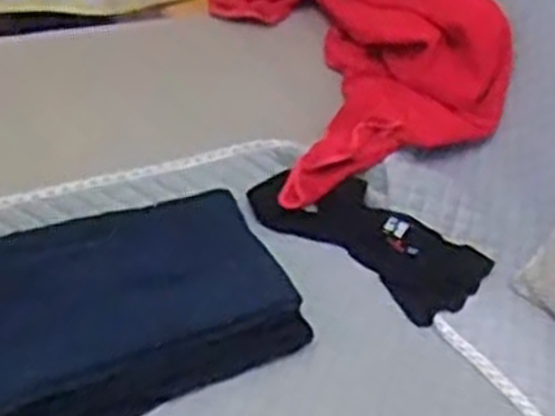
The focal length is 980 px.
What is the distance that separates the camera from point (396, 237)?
1.193 metres

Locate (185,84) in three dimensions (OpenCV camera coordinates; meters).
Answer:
(-0.128, -0.174, 1.408)

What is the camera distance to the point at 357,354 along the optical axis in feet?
3.433

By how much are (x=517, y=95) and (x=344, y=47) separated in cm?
26.0

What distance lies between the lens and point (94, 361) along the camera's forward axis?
933 mm

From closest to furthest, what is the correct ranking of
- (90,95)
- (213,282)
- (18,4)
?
(213,282) → (90,95) → (18,4)

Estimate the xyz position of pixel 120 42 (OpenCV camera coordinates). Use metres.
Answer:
(-0.213, -0.226, 1.377)

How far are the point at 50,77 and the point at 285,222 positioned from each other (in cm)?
37.5

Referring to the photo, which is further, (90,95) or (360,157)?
(90,95)

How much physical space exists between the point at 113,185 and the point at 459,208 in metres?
0.431

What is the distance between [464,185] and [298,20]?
35.9 cm

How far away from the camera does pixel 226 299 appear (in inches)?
40.26

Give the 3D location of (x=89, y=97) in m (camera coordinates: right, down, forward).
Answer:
(-0.253, -0.149, 1.359)

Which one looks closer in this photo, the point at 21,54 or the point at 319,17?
the point at 21,54

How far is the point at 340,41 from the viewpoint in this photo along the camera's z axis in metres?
1.393

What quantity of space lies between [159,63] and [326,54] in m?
0.235

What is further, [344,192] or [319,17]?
[319,17]

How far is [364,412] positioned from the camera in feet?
3.205

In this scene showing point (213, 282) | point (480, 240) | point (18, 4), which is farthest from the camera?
point (18, 4)

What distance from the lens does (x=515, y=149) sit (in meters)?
1.258

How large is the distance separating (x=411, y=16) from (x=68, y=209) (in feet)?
1.696

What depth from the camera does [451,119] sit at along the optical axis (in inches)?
51.12

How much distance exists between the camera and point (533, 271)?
3.811 ft
